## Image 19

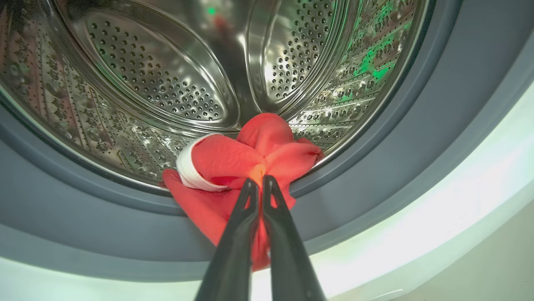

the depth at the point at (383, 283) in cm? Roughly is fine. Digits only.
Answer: 21
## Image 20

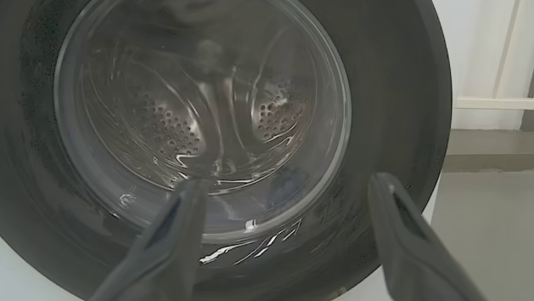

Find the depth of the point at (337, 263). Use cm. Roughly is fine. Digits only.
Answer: 50
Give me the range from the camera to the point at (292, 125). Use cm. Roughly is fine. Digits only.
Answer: 52
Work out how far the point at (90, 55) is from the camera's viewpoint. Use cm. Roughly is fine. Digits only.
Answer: 44
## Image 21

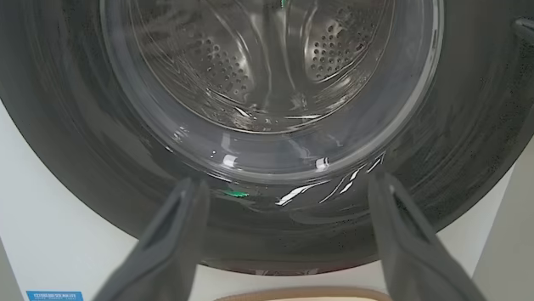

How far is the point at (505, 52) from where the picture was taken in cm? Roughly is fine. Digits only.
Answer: 36
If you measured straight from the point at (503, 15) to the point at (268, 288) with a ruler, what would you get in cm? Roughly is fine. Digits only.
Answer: 42
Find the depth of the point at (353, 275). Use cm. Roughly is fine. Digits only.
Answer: 53
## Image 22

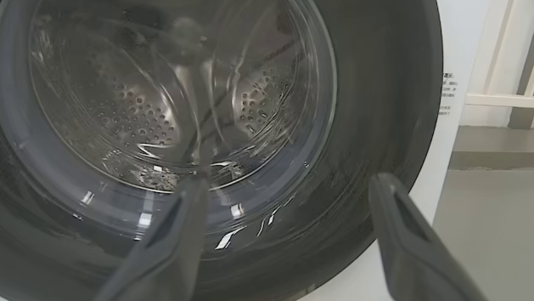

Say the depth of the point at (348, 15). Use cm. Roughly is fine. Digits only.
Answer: 37
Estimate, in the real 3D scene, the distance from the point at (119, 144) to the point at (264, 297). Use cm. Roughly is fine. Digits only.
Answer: 22
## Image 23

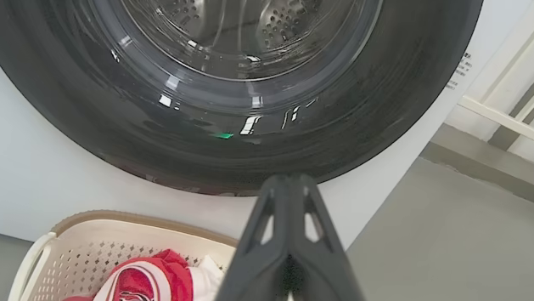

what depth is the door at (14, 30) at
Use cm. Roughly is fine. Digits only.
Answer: 43
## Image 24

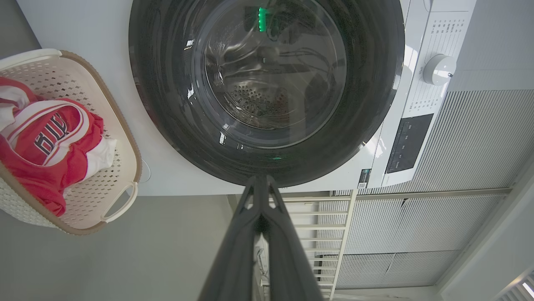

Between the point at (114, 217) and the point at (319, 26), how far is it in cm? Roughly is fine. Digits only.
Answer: 55
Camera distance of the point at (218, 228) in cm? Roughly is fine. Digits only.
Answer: 154
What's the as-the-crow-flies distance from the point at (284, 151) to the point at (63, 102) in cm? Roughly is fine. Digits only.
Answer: 45
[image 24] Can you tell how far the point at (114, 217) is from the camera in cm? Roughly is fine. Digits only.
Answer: 40
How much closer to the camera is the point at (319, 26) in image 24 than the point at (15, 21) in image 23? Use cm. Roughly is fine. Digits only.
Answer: 6
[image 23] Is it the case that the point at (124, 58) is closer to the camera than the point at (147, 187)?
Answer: yes
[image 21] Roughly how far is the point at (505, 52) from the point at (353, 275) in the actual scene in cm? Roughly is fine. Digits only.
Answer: 32
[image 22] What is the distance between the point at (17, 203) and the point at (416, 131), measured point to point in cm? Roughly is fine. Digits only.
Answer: 39
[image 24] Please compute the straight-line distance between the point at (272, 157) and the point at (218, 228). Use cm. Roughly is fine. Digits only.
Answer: 122
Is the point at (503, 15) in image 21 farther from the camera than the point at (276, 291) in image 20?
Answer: no
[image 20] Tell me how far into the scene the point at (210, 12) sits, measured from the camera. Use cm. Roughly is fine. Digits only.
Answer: 45
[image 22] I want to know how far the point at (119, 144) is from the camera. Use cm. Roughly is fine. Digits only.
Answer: 44
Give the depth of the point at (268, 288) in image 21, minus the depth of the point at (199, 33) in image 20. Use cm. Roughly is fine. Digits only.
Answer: 8
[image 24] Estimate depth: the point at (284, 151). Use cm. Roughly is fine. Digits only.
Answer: 50
